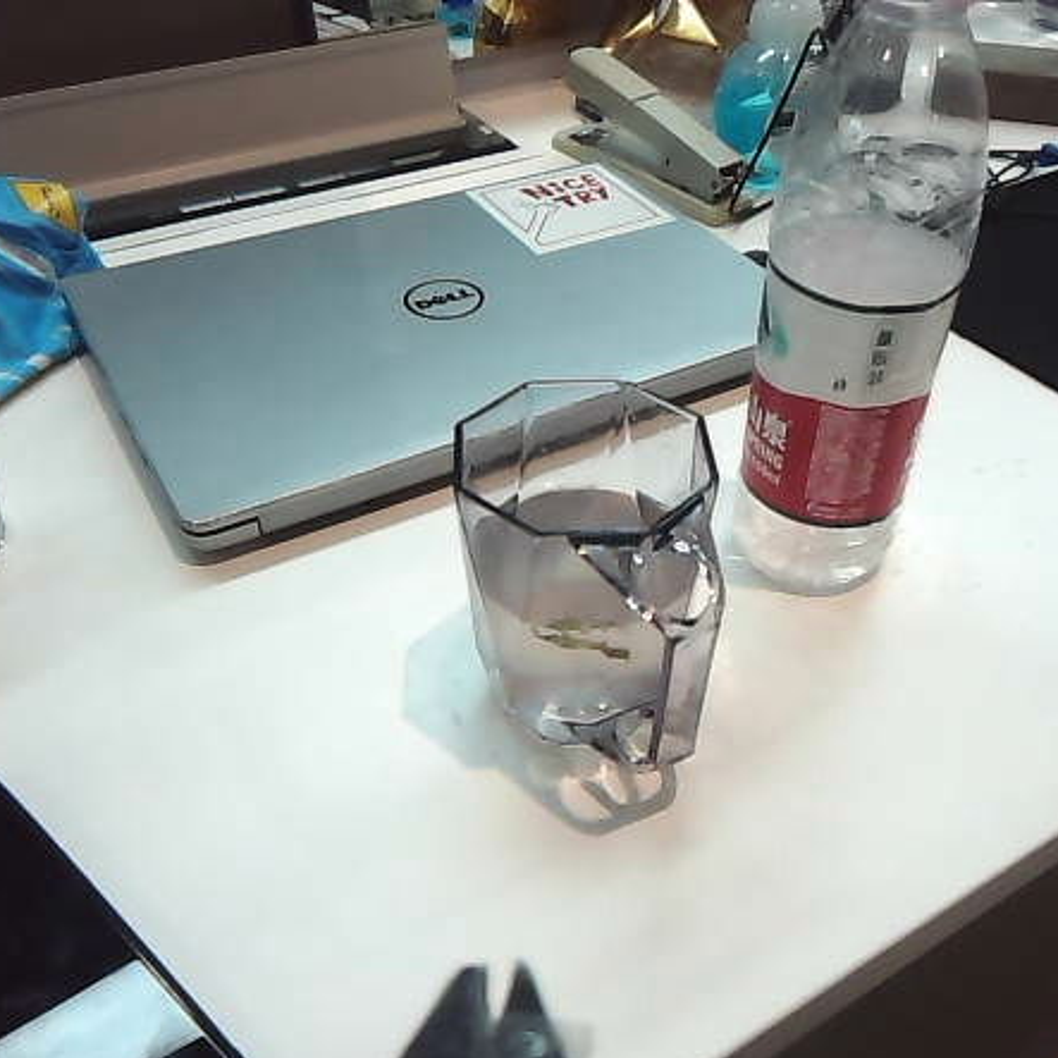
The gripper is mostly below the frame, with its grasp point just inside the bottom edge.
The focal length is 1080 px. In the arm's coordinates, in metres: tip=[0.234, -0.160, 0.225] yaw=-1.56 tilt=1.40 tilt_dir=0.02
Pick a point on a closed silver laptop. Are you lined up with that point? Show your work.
Closed silver laptop: pixel (368, 359)
Where the gripper would land if lowered vertically: below the picture
Offset right in the picture ≈ -0.107 m
Offset up in the picture ≈ 0.401 m
Picture right, in the arm's axes = (cos(yaw), sin(yaw)) = (cos(-1.56), sin(-1.56)) = (0.011, -1.000)
Picture up, in the arm's axes = (-sin(yaw), cos(yaw)) = (1.000, 0.011)
Move = offset right × picture right + offset up × picture up = -0.107 × (0.011, -1.000) + 0.401 × (1.000, 0.011) = (0.400, 0.111) m
Target = tip + move = (0.234, -0.160) + (0.400, 0.111) = (0.634, -0.049) m
Distance to move = √(0.400² + 0.111²) = 0.415 m
Lined up (within 0.02 m)? 0.415 ≥ 0.02, so no
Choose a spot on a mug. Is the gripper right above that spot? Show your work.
Mug: pixel (586, 576)
Where the gripper would land if lowered vertically: below the picture
Offset right in the picture ≈ 0.001 m
Offset up in the picture ≈ 0.181 m
Picture right, in the arm's axes = (cos(yaw), sin(yaw)) = (cos(-1.56), sin(-1.56)) = (0.011, -1.000)
Picture up, in the arm's axes = (-sin(yaw), cos(yaw)) = (1.000, 0.011)
Move = offset right × picture right + offset up × picture up = 0.001 × (0.011, -1.000) + 0.181 × (1.000, 0.011) = (0.181, 0.001) m
Target = tip + move = (0.234, -0.160) + (0.181, 0.001) = (0.415, -0.159) m
Distance to move = √(0.181² + 0.001²) = 0.181 m
Lined up (within 0.02 m)? 0.181 ≥ 0.02, so no
